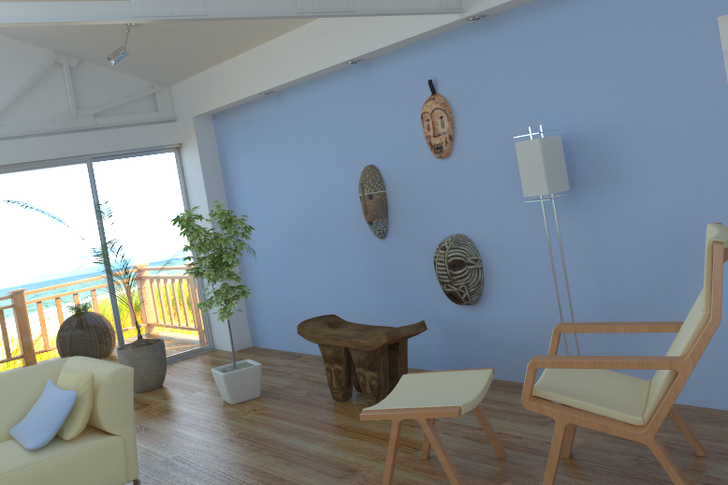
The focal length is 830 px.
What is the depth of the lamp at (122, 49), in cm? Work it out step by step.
Endpoints: (134, 24), (111, 64)
Actual size: about 36.0 cm
Size in pixels = sqrt((134 - 111)^2 + (64 - 24)^2) = 46 px
Distance from the camera = focal length * actual size / size in pixels = 830 * 36.0 / 46 = 649.6 cm
